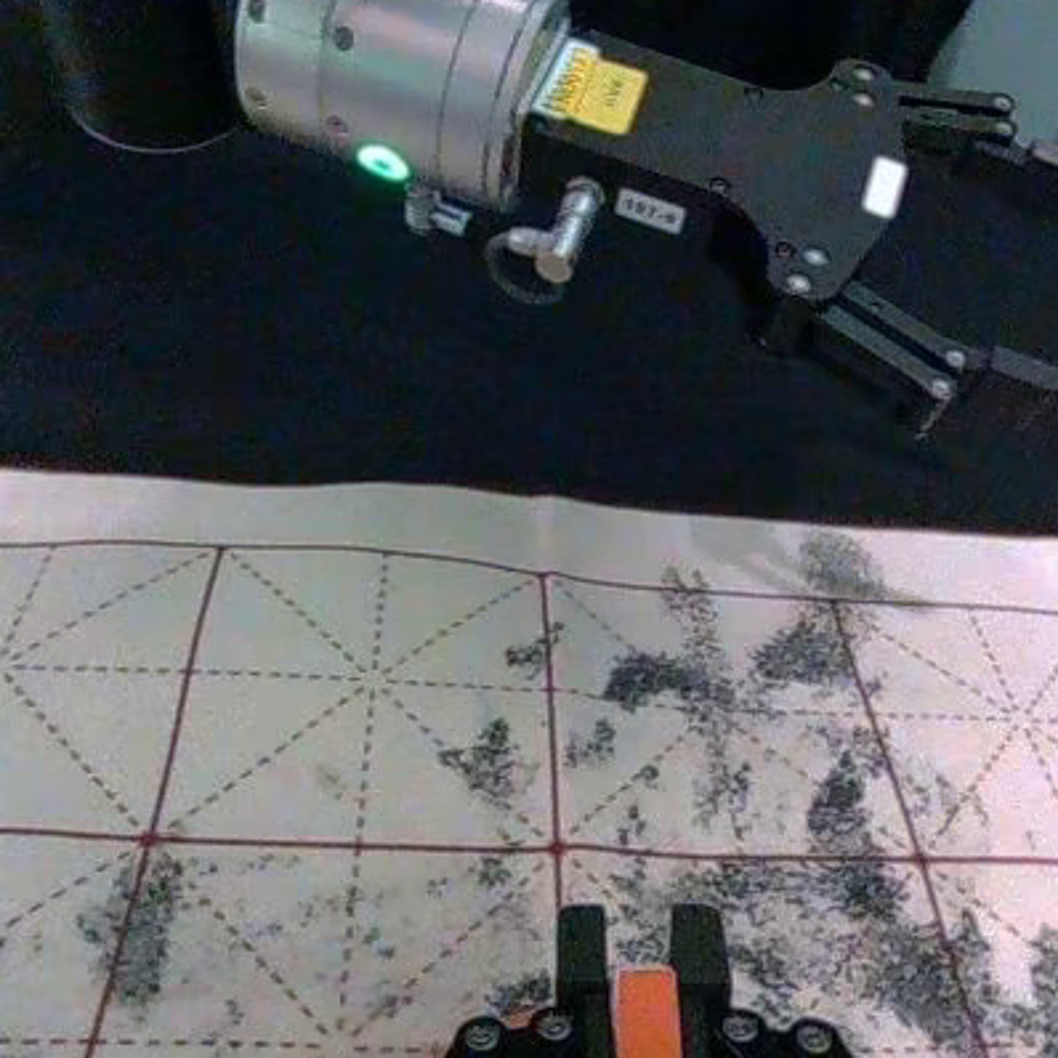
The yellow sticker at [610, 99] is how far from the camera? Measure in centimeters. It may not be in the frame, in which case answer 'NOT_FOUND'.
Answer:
26.7 cm.
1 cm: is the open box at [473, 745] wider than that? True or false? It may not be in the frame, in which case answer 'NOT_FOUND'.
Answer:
NOT_FOUND
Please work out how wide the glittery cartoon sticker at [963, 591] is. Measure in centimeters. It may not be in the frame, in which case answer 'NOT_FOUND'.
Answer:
NOT_FOUND
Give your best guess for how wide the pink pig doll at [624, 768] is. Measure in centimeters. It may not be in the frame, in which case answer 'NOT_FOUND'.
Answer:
NOT_FOUND
